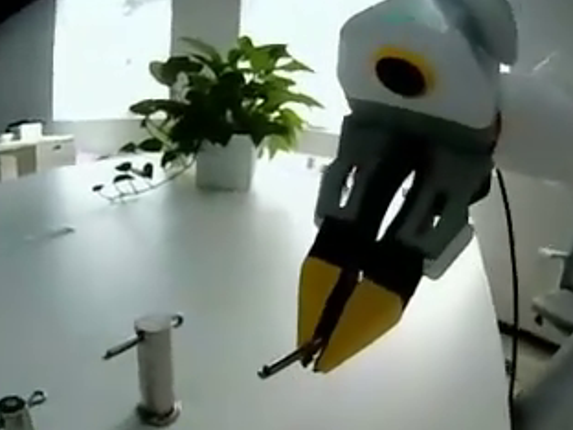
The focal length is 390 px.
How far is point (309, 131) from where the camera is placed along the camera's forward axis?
2.575 metres

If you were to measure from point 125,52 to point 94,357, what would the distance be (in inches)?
142.77

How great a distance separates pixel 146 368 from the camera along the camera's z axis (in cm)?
17.9

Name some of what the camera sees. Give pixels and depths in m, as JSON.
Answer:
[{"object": "leafy potted plant", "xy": [223, 105], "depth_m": 0.791}]

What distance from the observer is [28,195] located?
0.715 m

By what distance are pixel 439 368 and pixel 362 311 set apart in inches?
7.26

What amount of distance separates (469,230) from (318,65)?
100.51 inches

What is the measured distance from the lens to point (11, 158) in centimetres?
291.1

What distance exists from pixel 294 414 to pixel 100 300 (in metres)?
0.209

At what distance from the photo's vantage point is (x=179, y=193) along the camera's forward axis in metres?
0.785

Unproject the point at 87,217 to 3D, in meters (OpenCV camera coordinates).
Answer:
(-0.315, -0.006, 0.569)

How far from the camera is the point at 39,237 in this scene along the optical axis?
45.9 cm

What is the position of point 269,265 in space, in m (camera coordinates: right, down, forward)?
(-0.020, 0.059, 0.453)

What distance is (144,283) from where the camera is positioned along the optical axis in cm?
36.3

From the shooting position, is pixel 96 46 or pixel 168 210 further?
pixel 96 46

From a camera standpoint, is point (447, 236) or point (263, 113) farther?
point (263, 113)

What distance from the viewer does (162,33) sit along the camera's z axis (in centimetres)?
301.4

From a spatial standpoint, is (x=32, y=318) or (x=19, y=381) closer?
(x=19, y=381)
